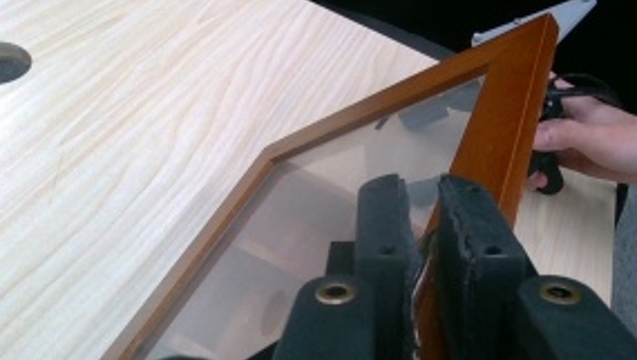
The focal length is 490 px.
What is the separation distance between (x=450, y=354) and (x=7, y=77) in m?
0.43

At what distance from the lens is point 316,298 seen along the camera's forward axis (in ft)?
0.23

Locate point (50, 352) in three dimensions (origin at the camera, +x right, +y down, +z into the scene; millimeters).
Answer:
(-146, 95, 283)

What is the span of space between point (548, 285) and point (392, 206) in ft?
0.11

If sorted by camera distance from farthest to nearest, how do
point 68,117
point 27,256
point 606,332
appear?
point 68,117 → point 27,256 → point 606,332

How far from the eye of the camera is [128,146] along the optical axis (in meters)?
0.38

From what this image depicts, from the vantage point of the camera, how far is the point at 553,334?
2.36 inches

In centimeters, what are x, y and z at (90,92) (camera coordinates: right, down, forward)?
(-17.6, -6.8, 40.1)

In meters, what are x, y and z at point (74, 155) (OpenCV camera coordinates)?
(-0.170, -0.017, 0.363)

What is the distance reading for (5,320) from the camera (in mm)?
289

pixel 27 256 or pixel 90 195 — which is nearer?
pixel 27 256

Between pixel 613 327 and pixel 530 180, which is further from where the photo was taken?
pixel 530 180

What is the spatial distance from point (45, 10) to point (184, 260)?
0.28 meters

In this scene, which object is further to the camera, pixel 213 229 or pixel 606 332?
pixel 213 229

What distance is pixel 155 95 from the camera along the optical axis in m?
0.41

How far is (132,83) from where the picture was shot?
1.359 feet

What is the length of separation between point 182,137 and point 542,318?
35.7cm

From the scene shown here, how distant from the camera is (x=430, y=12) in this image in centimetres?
85.3

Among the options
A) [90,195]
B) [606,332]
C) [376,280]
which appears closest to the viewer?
[606,332]

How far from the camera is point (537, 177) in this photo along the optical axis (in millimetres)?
402

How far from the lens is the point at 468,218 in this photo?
87 mm

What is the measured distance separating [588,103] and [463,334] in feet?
1.13

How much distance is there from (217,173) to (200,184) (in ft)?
0.06
